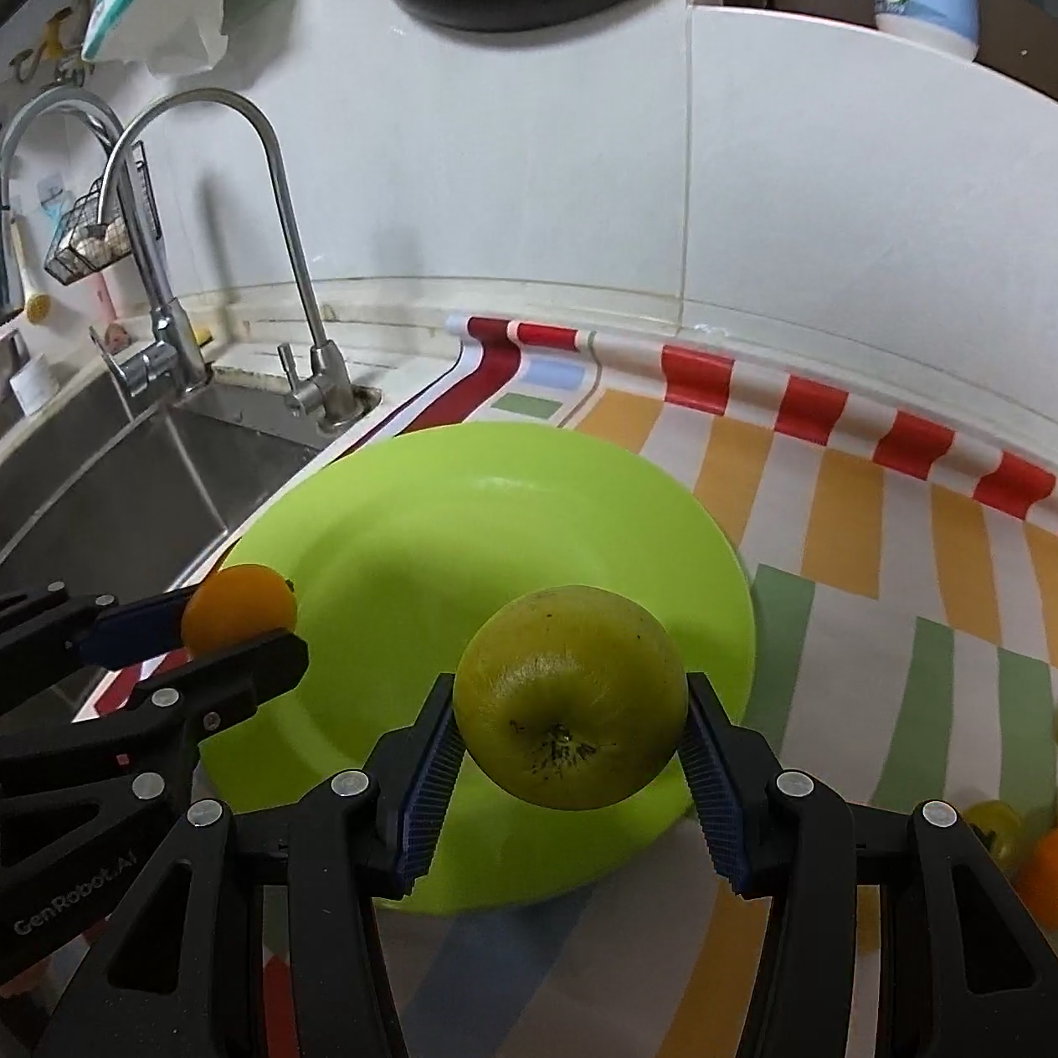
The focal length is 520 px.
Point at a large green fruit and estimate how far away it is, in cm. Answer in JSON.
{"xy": [570, 693], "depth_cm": 9.0}
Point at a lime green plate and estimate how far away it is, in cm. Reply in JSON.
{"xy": [412, 538], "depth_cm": 22.3}
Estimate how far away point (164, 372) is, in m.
0.392
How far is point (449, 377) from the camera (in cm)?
34.5
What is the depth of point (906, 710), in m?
0.160
